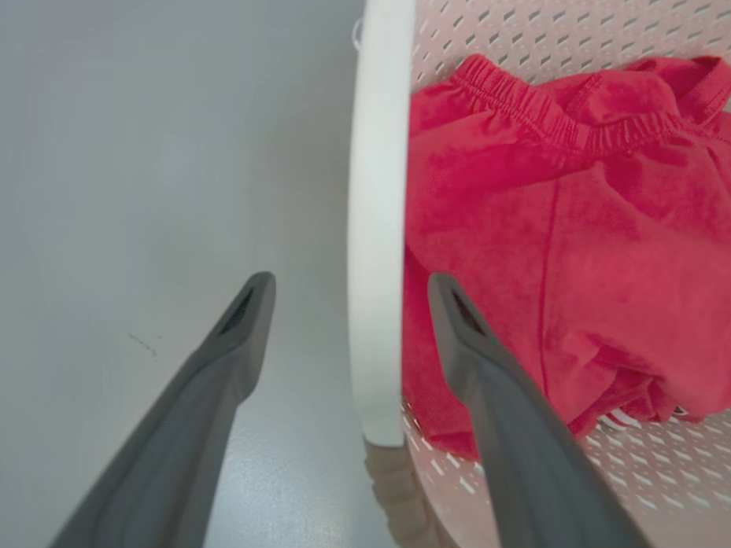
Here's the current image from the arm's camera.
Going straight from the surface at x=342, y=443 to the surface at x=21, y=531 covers 19.6 centimetres.
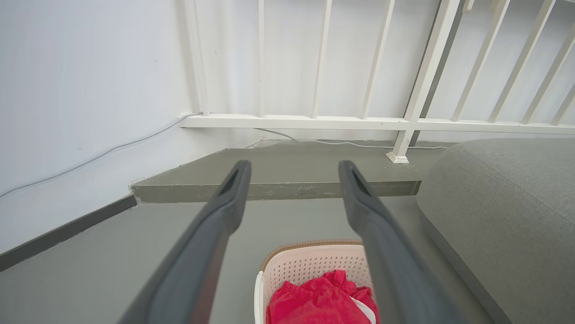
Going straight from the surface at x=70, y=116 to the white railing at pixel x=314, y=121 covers 67.2 centimetres.
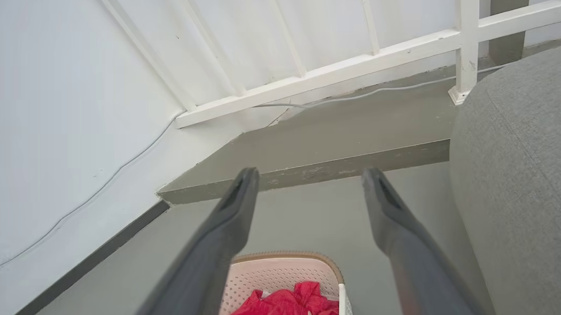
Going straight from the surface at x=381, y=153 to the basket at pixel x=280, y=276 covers 36.1 centimetres.
